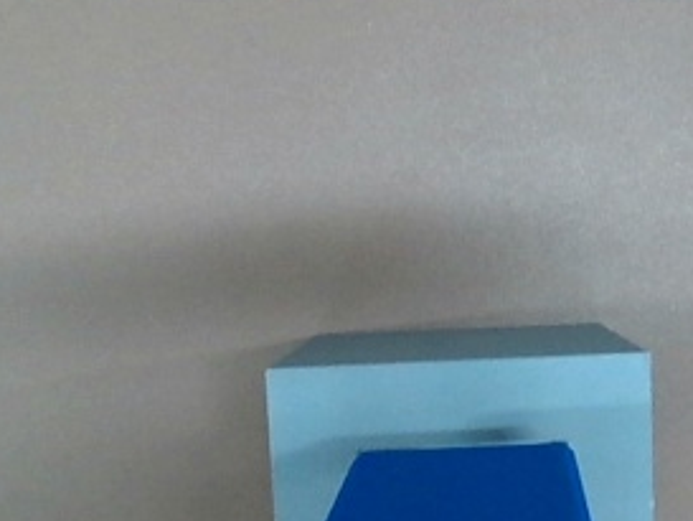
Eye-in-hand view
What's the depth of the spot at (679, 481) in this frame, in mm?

Somewhere near 299 millimetres.

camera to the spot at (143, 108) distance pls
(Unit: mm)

314 millimetres from the camera.

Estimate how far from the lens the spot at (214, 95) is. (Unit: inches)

Somewhere near 12.3 inches.

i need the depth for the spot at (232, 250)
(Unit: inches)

It's 12.3 inches away.

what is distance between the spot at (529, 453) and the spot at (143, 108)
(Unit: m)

My estimate is 0.179 metres.

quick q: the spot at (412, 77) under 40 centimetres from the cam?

Yes.

